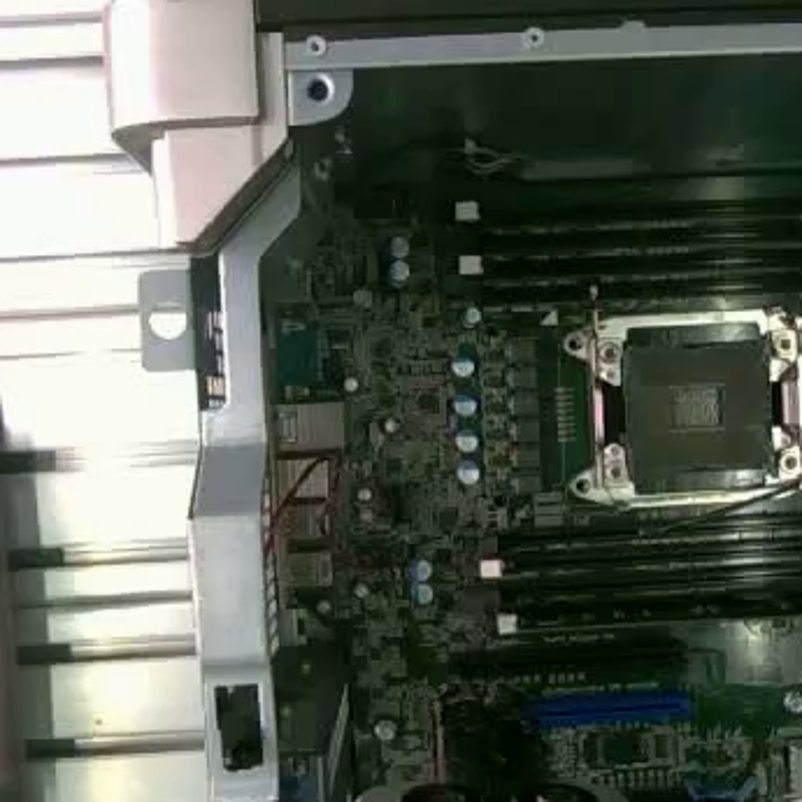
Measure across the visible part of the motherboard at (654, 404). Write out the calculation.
Actual size ≈ 24.2 cm
Edges: (650, 184), (662, 793)
Size in pixels = sqrt((662 - 650)^2 + (793 - 184)^2) = 609 px
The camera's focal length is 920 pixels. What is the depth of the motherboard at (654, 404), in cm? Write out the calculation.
Distance from the camera = focal length * actual size / size in pixels = 920 * 24.2 / 609 = 36.6 cm
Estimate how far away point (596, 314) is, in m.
0.358
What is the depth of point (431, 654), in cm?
36.2
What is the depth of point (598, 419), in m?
0.356
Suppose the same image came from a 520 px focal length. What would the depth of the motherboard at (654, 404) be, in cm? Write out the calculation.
Distance from the camera = focal length * actual size / size in pixels = 520 * 24.2 / 609 = 20.7 cm
